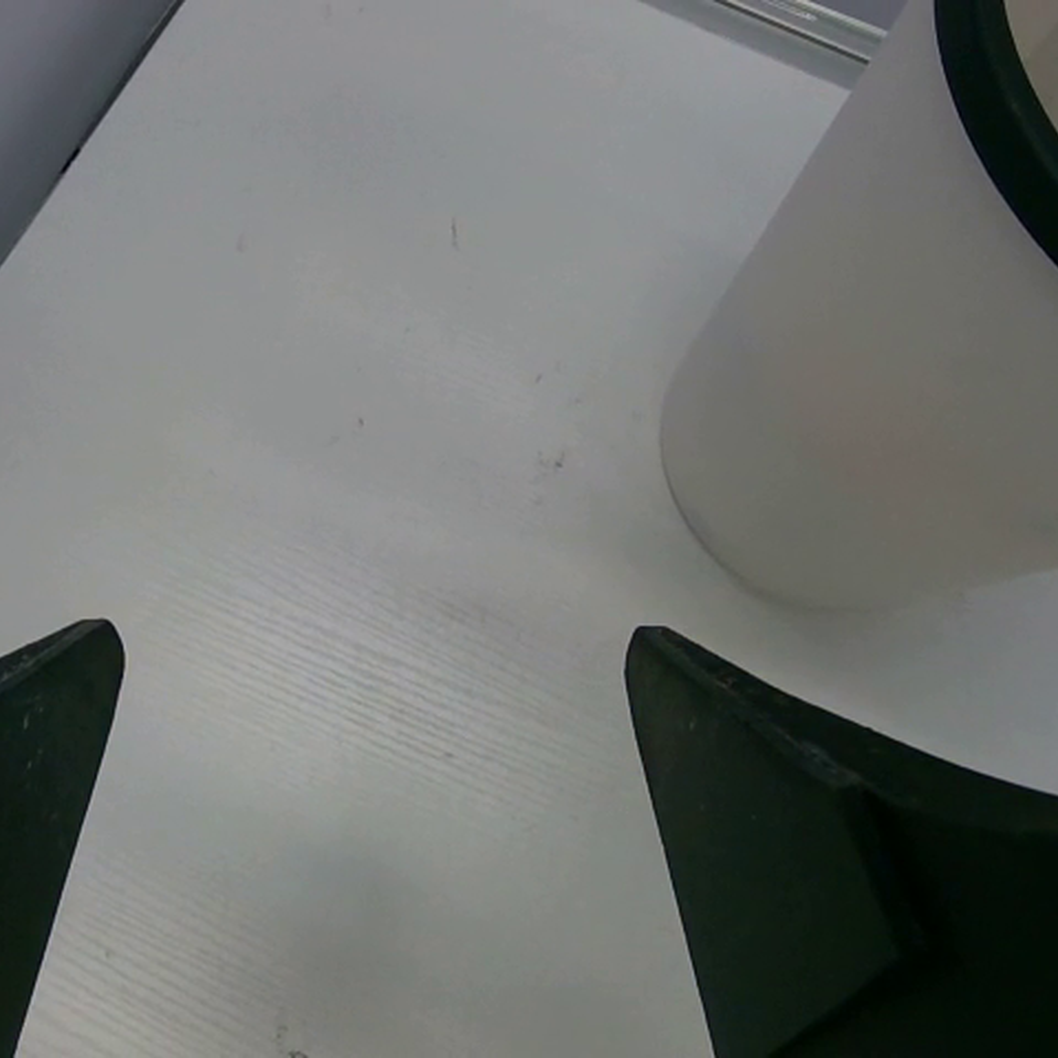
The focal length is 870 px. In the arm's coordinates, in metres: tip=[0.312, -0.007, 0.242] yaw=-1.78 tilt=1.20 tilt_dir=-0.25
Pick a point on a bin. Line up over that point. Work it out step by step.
Bin: at (900, 375)
Where the gripper would land: (344, 749)
Gap right in the picture ≈ 0.142 m
Gap up in the picture ≈ 0.083 m
Picture right, in the arm's axes = (cos(yaw), sin(yaw)) = (cos(-1.78), sin(-1.78)) = (-0.208, -0.978)
Picture up, in the arm's axes = (-sin(yaw), cos(yaw)) = (0.978, -0.208)
Move = gap right · picture right + gap up · picture up = 0.142 · (-0.208, -0.978) + 0.083 · (0.978, -0.208) = (0.052, -0.156) m
New position = tip + move = (0.312, -0.007) + (0.052, -0.156) = (0.364, -0.163) m
Distance to move = √(0.052² + (-0.156)²) = 0.164 m
Lined up before moving (within 0.02 m)? 0.164 ≥ 0.02, so no
